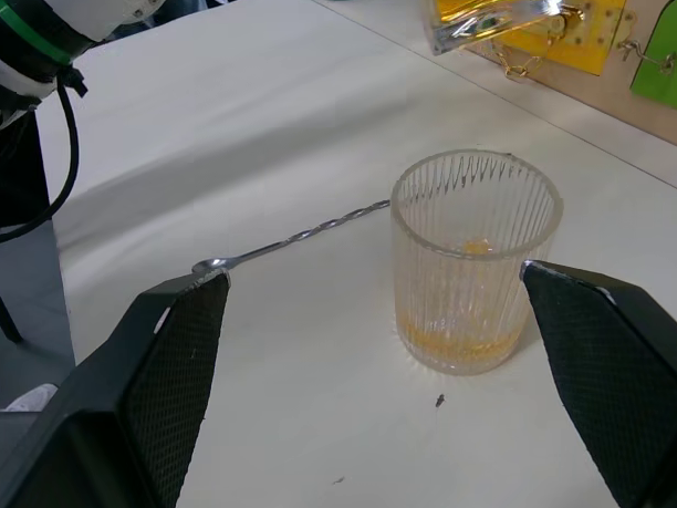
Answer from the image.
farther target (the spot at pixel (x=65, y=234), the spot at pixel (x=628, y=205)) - the spot at pixel (x=65, y=234)
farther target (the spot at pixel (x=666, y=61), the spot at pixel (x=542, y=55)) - the spot at pixel (x=542, y=55)
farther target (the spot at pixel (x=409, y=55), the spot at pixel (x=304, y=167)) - the spot at pixel (x=409, y=55)
